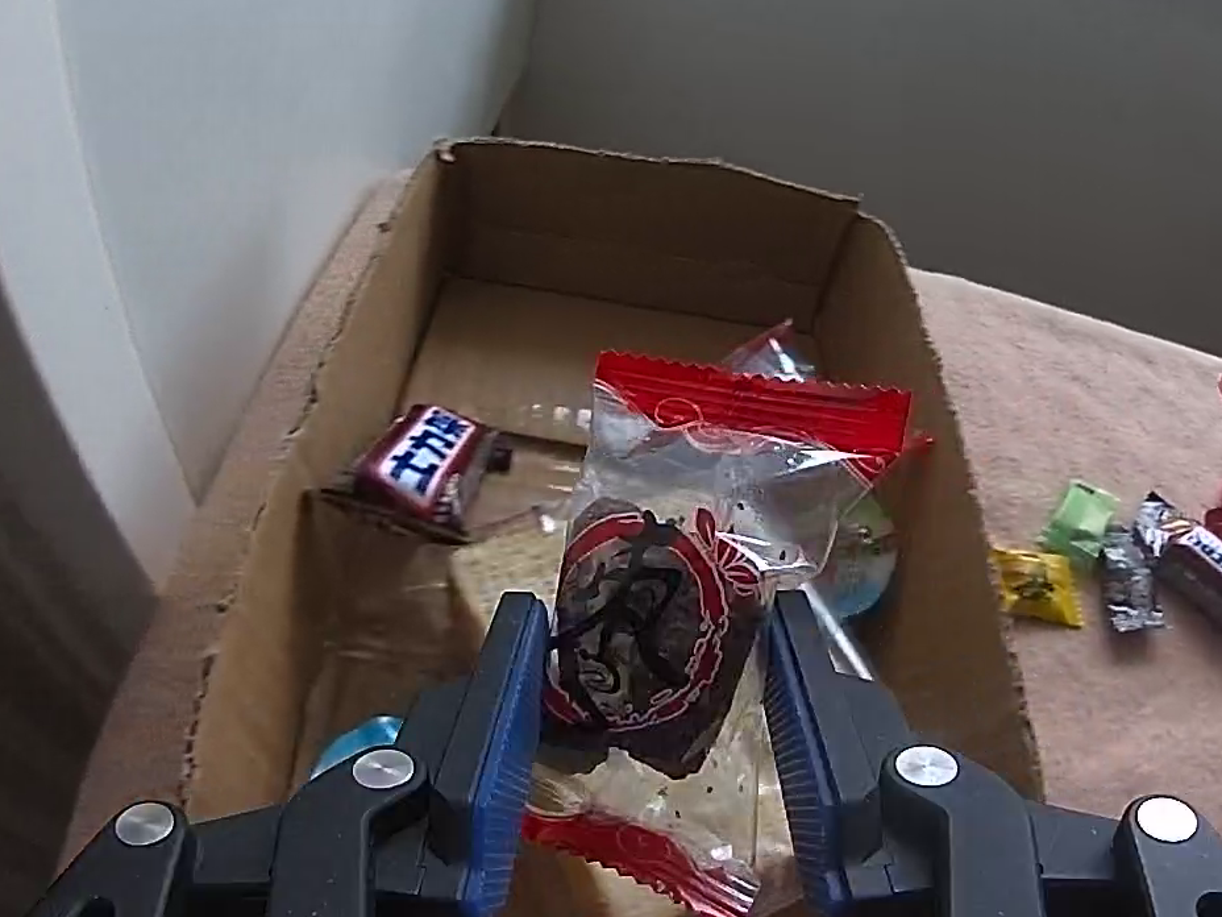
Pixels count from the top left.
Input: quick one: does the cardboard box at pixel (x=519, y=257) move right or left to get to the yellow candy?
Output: right
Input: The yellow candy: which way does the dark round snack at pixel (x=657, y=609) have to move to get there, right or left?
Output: right
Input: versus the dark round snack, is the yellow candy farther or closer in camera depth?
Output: farther
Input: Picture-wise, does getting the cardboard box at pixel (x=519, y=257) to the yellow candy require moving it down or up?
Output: down
